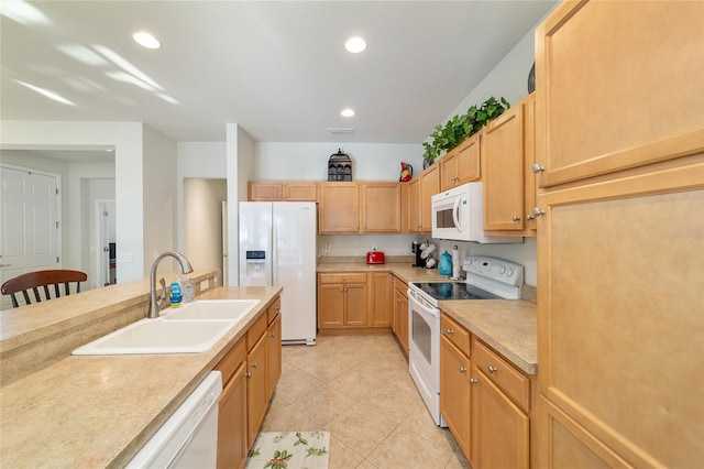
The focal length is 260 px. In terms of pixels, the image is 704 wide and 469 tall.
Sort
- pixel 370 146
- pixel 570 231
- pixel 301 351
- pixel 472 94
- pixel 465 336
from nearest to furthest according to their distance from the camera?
pixel 570 231, pixel 465 336, pixel 472 94, pixel 301 351, pixel 370 146

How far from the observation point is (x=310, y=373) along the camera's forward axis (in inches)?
98.3

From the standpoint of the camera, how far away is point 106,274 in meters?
4.85

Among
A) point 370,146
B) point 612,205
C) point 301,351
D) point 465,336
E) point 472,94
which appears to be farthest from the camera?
point 370,146

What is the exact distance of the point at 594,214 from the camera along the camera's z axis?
27.9 inches

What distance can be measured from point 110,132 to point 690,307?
468cm

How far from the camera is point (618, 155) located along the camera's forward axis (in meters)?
0.64

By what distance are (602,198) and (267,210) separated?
2.97 meters

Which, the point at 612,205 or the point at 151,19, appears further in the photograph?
the point at 151,19

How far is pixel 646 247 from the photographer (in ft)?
1.94

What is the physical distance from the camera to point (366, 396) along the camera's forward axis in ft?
7.05

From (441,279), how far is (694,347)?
2.12 meters

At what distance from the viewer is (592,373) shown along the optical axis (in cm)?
71

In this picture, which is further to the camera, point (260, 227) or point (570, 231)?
point (260, 227)

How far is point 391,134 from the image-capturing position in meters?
3.58

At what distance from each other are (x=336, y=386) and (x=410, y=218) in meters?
2.18

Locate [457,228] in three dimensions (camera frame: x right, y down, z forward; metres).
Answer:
(0.79, -0.05, 1.94)

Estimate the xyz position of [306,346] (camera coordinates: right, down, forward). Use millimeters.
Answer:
(-554, 1355, 3135)

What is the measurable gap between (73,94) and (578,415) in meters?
4.22

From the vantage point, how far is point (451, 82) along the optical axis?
7.54 ft

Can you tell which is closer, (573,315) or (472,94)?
(573,315)

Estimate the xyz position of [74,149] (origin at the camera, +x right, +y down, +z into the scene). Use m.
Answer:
(-3.42, -1.05, 3.18)

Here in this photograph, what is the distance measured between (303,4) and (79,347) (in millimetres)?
2012
